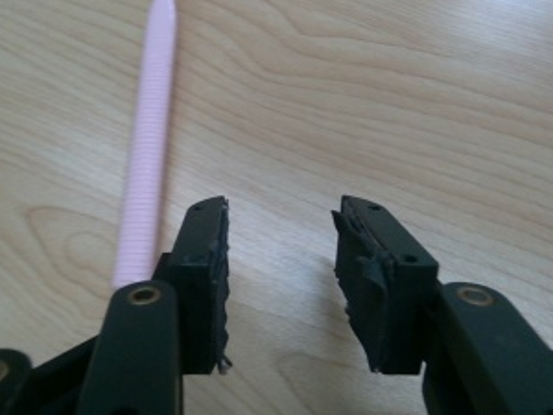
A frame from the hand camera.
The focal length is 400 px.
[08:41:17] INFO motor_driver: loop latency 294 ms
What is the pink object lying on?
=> A wood-grain surface
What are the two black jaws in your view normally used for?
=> Gripping and holding objects
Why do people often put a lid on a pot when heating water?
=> A lid keeps the heat and steam in, so the water boils sooner.
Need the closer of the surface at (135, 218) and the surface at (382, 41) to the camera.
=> surface at (135, 218)
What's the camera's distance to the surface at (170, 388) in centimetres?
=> 4.9
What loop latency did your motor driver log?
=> The logged loop latency was 294 ms.
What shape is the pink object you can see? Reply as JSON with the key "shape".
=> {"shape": "long, thin rod"}
